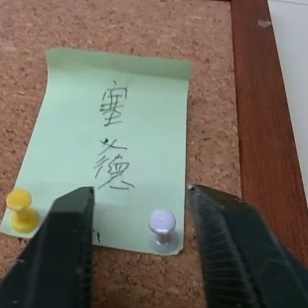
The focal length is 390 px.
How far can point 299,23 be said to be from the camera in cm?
22.3

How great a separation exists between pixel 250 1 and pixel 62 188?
0.482 feet

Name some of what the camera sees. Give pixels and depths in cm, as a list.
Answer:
- yellow pin (20, 204): 9.5 cm
- note (113, 158): 12.2 cm
- pale pin (160, 224): 9.6 cm

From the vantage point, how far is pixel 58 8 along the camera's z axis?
0.19 metres

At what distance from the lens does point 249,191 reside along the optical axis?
0.392ft

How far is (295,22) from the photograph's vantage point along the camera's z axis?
0.733ft

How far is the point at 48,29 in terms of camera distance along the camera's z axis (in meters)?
0.17

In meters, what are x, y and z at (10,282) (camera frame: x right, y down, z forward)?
(-0.025, 0.023, 0.065)

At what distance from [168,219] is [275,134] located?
0.06 m

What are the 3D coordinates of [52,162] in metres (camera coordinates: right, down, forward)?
(-0.032, 0.003, 0.119)

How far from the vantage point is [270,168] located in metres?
0.13

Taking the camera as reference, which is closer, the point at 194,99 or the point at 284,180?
the point at 284,180

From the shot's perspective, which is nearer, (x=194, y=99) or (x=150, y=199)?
(x=150, y=199)

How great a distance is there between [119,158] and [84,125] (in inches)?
0.74

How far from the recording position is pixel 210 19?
193mm

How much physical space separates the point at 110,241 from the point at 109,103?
2.17 inches

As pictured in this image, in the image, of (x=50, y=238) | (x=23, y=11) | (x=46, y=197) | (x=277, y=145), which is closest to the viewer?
(x=50, y=238)

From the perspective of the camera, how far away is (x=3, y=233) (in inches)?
3.97
